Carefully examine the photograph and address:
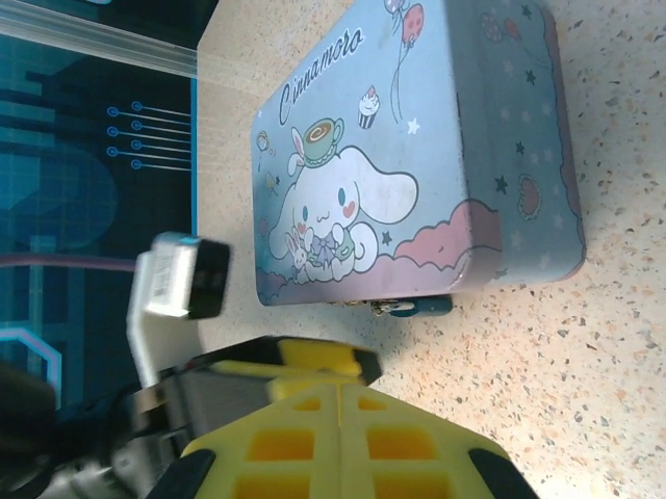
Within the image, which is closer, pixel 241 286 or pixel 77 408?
pixel 77 408

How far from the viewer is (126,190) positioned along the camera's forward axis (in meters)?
0.73

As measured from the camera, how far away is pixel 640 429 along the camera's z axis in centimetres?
14.7

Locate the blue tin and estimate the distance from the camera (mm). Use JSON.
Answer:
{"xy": [438, 125], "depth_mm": 134}

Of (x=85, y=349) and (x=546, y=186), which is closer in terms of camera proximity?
(x=546, y=186)

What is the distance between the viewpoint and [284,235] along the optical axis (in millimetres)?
232

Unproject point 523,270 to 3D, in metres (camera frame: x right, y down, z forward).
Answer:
(0.068, 0.006, 0.146)

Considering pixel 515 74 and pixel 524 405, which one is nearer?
pixel 515 74

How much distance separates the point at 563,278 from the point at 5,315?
0.76 meters

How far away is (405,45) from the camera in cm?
14.7

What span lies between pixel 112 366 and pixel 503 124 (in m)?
0.74

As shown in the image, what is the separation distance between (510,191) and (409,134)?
0.04 metres

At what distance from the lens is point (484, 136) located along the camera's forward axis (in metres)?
0.14

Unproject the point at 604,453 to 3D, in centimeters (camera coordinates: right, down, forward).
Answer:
(10.5, 7.8, 15.8)

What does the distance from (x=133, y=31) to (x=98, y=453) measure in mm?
763

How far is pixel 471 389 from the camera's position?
0.21 metres

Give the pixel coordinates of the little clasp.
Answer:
(387, 307)

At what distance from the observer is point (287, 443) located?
0.07 m

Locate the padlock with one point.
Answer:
(428, 305)

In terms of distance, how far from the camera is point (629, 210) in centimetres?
15.2
